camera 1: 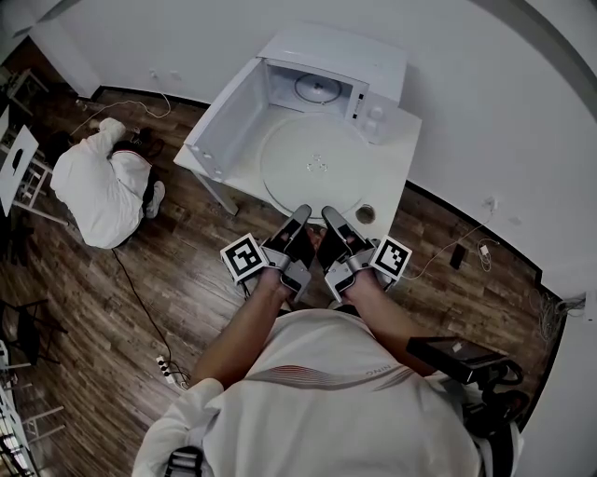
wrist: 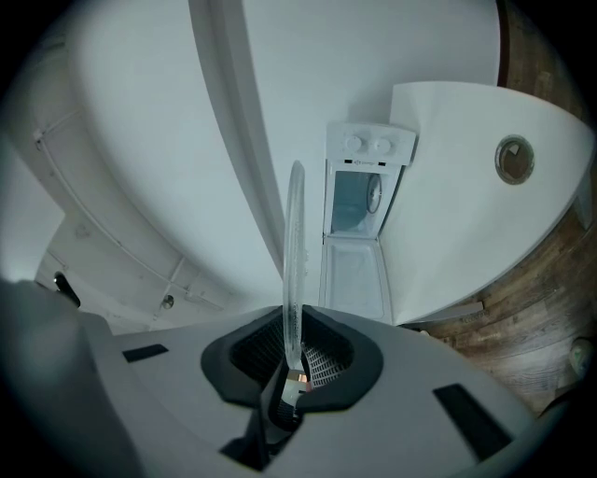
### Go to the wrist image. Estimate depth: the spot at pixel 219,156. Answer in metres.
0.61 m

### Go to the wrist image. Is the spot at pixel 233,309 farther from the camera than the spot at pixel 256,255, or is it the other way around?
The spot at pixel 233,309

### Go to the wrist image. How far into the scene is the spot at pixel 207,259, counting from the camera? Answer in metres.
1.75 m

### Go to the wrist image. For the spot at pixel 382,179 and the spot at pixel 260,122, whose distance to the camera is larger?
The spot at pixel 260,122

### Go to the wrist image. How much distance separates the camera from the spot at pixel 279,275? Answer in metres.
1.65 m

